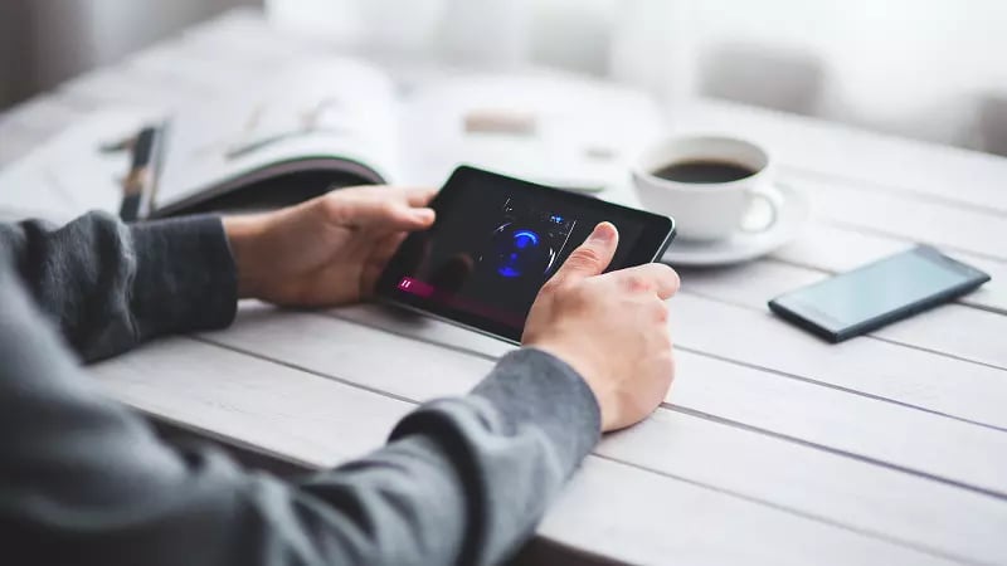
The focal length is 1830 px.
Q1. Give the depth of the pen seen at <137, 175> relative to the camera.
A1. 1.34 m

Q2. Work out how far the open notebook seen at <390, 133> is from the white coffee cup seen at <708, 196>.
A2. 0.27 m

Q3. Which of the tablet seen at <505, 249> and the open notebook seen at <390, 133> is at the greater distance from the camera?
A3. the open notebook

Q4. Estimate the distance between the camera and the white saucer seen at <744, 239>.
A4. 1.26 m

